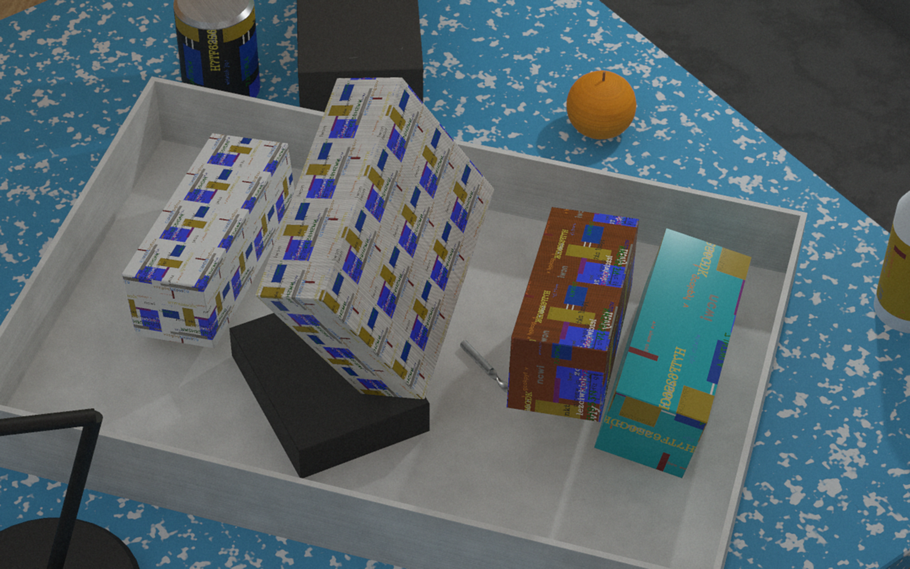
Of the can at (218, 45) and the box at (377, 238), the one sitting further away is the can.
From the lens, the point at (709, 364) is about 1.59 metres away.
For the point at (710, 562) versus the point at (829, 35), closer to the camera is the point at (710, 562).
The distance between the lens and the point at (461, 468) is 1.61 metres.
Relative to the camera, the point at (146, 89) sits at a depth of 1.81 metres.
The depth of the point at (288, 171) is 1.78 metres.
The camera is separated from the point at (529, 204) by 1.80 metres.
